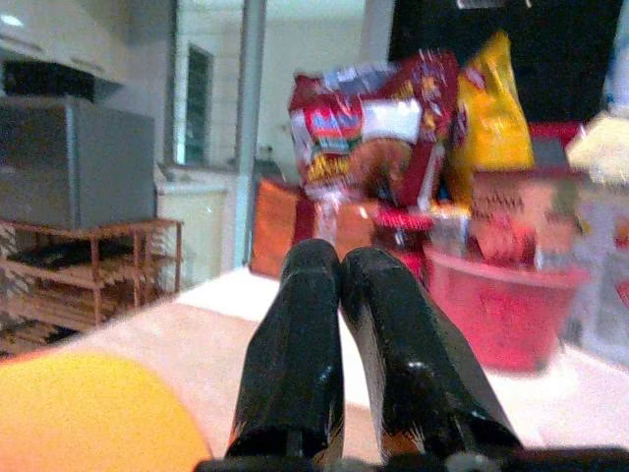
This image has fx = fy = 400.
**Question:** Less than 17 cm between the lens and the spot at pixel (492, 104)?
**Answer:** No.

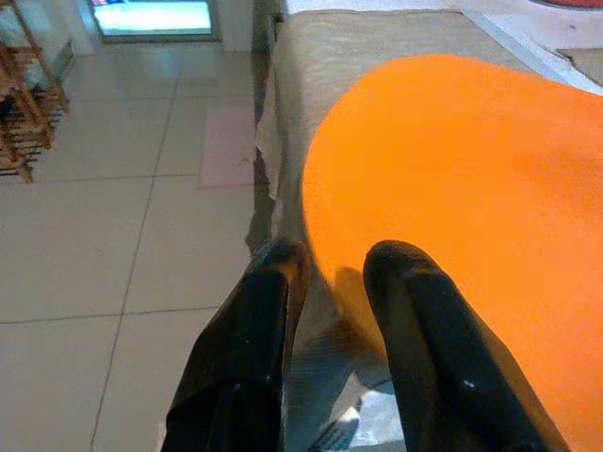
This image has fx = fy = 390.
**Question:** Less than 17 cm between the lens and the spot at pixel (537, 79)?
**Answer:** No.

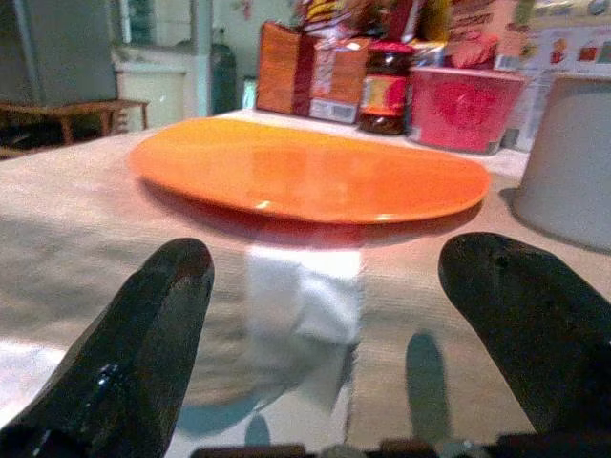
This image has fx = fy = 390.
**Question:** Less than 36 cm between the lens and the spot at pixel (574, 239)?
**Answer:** Yes.

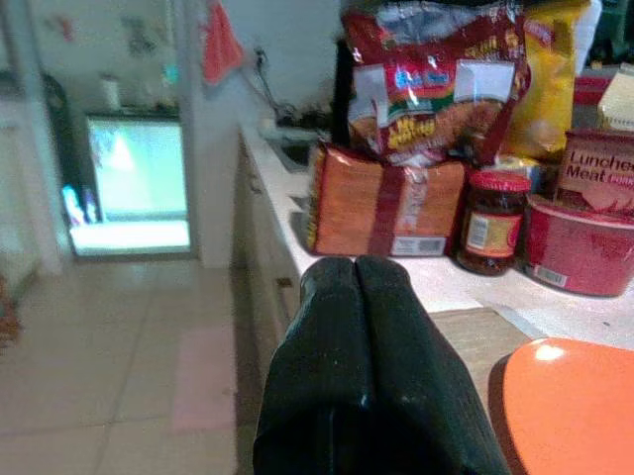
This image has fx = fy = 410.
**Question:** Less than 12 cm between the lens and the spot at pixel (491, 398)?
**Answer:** No.

